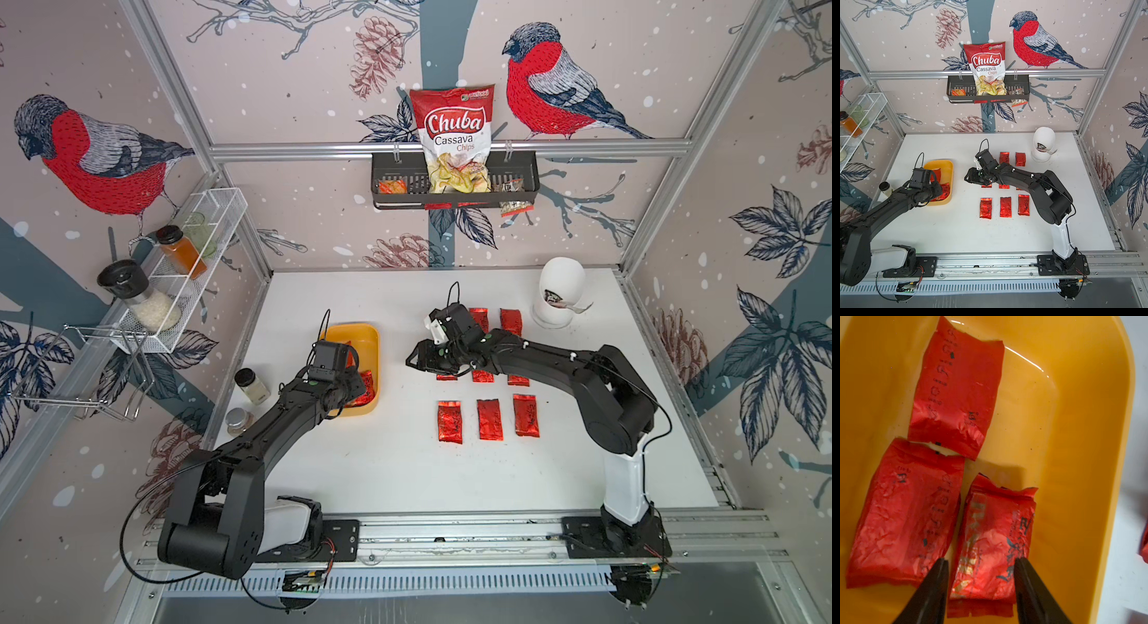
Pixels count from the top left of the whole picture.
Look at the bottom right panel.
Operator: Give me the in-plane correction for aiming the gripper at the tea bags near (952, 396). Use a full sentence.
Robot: The alignment correction needed for the tea bags near (952, 396) in the tool frame is 21 millimeters to the left and 75 millimeters up.
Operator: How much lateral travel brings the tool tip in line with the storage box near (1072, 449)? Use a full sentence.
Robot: Measured left/right from the fingertips, the storage box near (1072, 449) sits 76 millimeters to the right.
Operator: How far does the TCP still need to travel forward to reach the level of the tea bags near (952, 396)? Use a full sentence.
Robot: Counting only the direction the gripper points, the tea bags near (952, 396) are ahead of the jaw tips by 67 millimeters.
